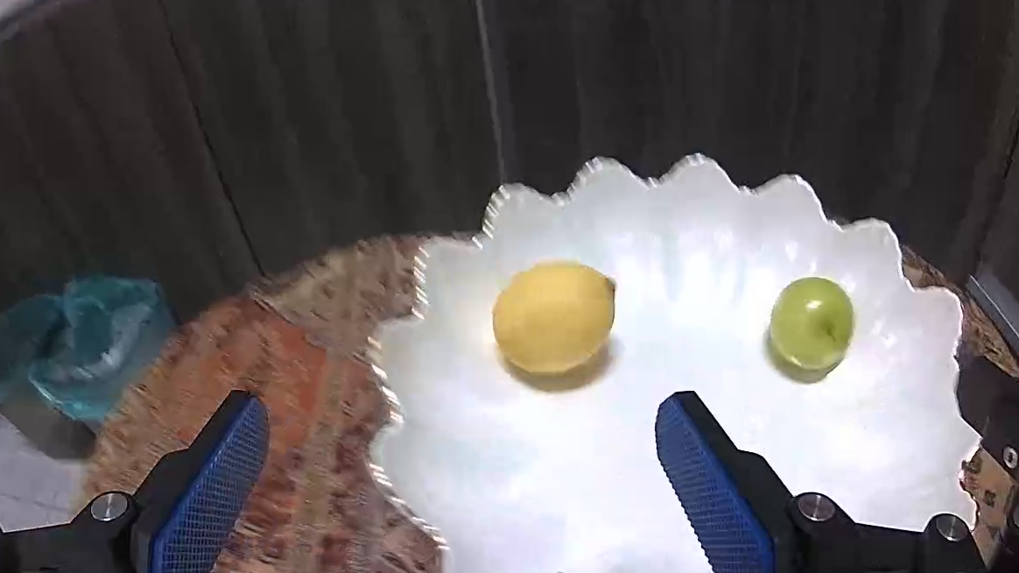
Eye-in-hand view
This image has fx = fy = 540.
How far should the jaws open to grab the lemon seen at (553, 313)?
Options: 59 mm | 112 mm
59 mm
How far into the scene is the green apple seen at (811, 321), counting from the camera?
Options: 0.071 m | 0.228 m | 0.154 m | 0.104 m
0.228 m
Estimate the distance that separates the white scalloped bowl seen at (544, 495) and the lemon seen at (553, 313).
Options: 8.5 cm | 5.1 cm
8.5 cm
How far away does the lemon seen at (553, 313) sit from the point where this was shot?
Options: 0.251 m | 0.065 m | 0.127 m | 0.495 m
0.251 m
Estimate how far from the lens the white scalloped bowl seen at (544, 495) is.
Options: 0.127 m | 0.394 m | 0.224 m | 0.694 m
0.224 m
